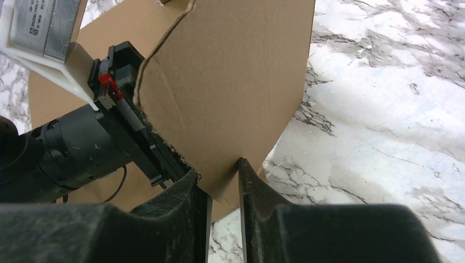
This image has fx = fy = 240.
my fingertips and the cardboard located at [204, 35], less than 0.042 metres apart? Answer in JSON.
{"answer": false}
